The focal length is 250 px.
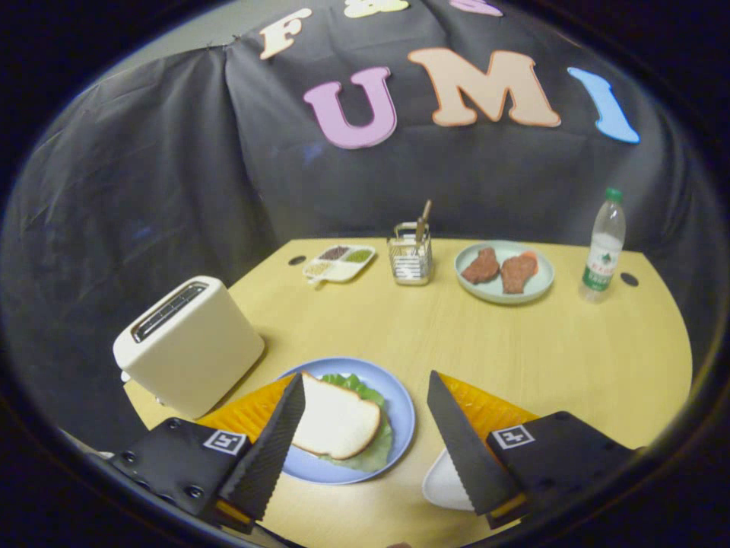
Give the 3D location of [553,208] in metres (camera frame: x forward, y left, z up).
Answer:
(0.514, -0.511, 0.211)

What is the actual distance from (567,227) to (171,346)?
35.56 inches

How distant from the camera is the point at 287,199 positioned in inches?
34.21

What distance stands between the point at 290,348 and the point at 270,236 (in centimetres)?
74.4

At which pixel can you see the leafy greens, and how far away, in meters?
(370, 449), 0.204 meters

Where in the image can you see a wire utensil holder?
[410,257]

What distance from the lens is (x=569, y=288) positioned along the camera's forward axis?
1.199 ft

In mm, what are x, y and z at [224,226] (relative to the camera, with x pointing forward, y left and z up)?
(855, 550, 219)

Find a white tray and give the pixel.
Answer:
(446, 483)

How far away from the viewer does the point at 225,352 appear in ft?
1.049

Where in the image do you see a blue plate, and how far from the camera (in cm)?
[401,411], 24.5 cm

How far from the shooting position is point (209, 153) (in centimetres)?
73.5

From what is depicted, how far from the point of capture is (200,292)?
0.314m

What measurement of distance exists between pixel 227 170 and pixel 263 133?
8.79 inches

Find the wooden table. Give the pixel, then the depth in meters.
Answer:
(560, 358), 0.250 meters

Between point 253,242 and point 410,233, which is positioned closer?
point 410,233

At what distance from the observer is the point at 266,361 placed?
38.2cm

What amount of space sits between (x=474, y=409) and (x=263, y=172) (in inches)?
40.06

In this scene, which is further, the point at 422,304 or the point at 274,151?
the point at 274,151

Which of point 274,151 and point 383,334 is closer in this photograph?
point 383,334

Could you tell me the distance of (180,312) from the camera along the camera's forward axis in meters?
0.260

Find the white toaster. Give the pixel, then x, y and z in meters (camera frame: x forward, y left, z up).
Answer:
[190, 346], at (0.264, 0.238, -0.109)

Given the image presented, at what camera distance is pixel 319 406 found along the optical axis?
25.0cm
